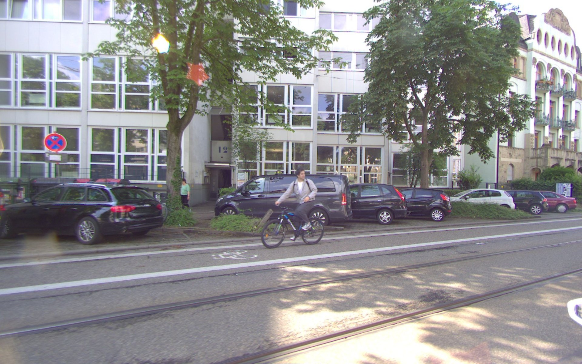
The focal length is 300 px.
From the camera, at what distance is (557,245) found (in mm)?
7605

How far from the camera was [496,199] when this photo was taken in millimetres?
17114

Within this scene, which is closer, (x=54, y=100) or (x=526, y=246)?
(x=526, y=246)

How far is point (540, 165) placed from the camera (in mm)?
30198

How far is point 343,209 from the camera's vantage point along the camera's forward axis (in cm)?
1020

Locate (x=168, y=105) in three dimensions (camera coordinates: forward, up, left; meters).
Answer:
(9.68, 2.45, 4.03)

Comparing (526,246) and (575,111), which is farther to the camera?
(575,111)

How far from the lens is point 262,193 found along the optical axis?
1081 centimetres

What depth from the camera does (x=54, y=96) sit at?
16455mm

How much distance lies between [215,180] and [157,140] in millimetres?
5403

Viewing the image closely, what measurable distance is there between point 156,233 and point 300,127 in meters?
13.7

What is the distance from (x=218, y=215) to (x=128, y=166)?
31.1 feet

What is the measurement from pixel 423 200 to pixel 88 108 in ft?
58.1

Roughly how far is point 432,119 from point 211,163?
1384 cm

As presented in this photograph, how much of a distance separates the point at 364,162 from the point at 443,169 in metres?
6.51

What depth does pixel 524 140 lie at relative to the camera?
31351mm

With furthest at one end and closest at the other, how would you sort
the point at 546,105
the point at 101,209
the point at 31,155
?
the point at 546,105
the point at 31,155
the point at 101,209

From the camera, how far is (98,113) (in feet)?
52.8

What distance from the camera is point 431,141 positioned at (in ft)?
53.8

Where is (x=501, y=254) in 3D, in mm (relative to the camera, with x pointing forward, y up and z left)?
(6531, -1478, -4556)

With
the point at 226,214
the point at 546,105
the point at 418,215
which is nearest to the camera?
the point at 226,214

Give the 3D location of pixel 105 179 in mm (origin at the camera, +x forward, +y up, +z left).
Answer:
(14747, 217, 9300)

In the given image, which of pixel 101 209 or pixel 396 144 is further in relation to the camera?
pixel 396 144
